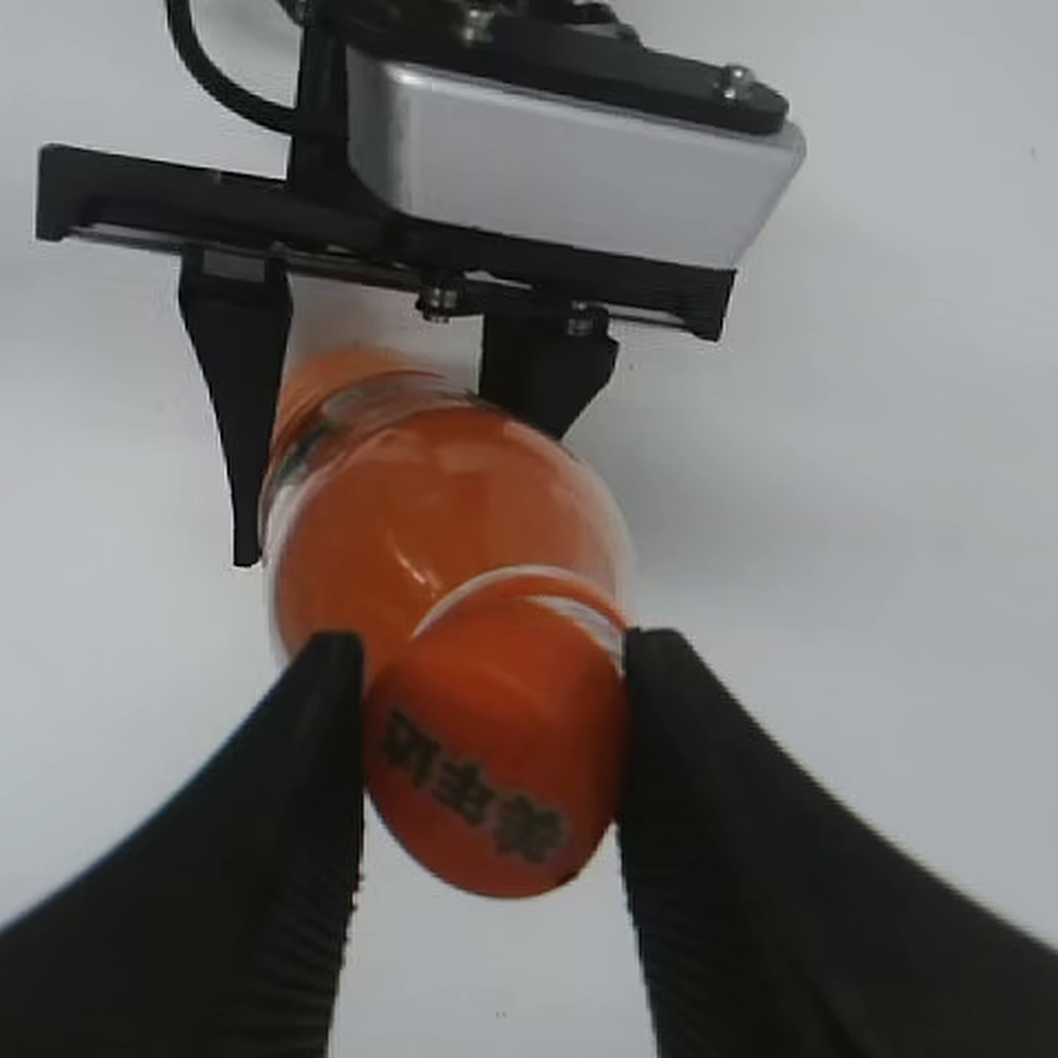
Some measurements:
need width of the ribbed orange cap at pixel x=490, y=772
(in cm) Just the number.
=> 2.6
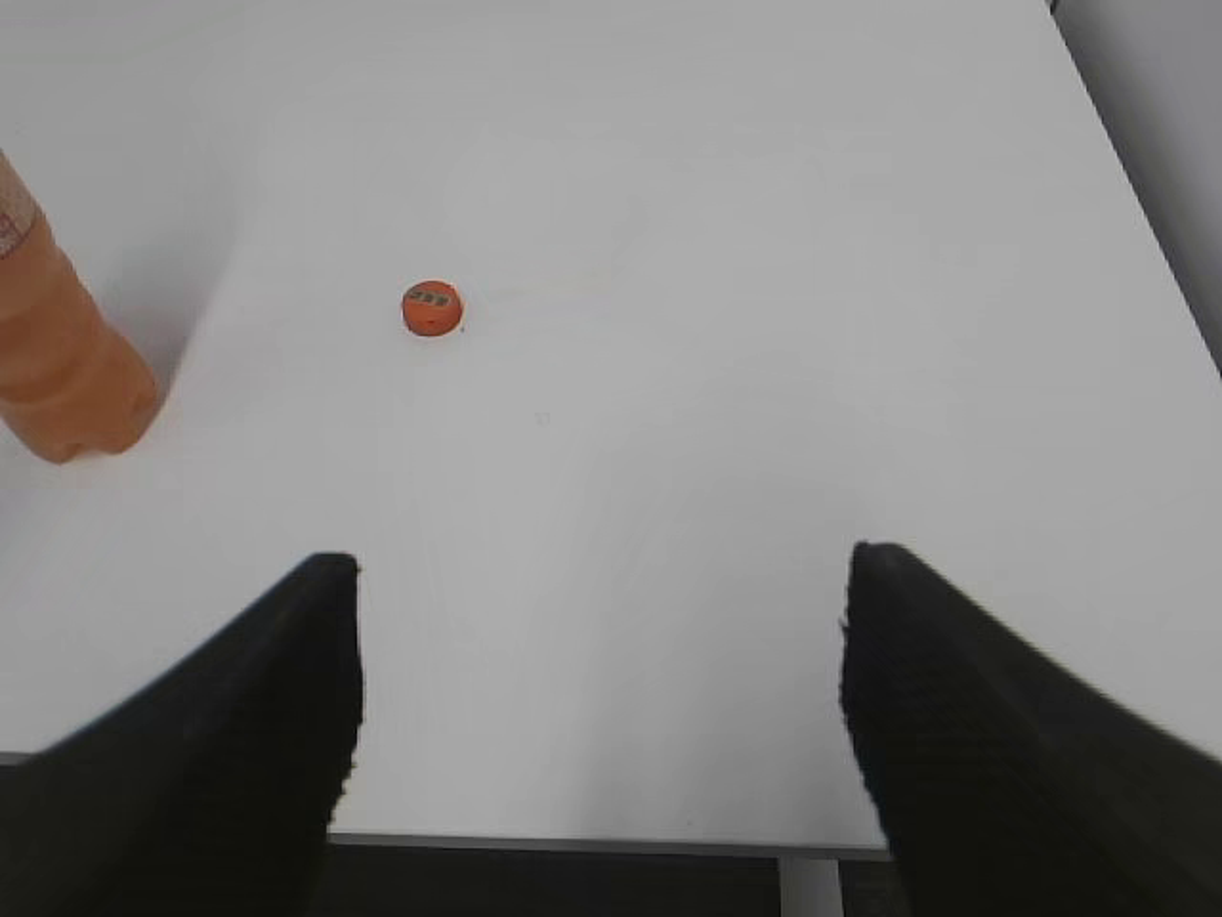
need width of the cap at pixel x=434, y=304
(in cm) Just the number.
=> 3.1
